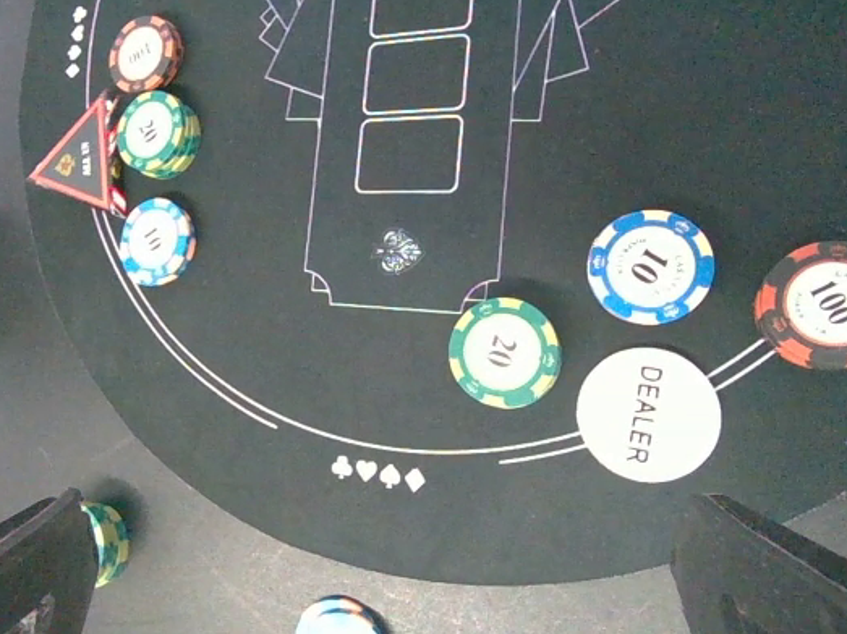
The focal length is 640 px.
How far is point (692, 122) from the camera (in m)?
0.230
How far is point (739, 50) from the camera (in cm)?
22.6
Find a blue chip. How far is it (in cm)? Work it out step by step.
Location: (651, 259)
Endpoints: (651, 211), (651, 324)
Span in pixels = 324 − 211 = 113 px
Actual span ≈ 3.9 cm
Depth = focal length × actual span ÷ span in pixels = 640 × 3.9 ÷ 113 = 22.1 cm
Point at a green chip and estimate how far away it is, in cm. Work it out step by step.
Location: (504, 348)
Endpoints: (449, 353), (561, 353)
Span in pixels = 561 − 449 = 112 px
Actual span ≈ 4.0 cm
Depth = focal length × actual span ÷ span in pixels = 640 × 4.0 ÷ 112 = 22.9 cm
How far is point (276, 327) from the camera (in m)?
0.287
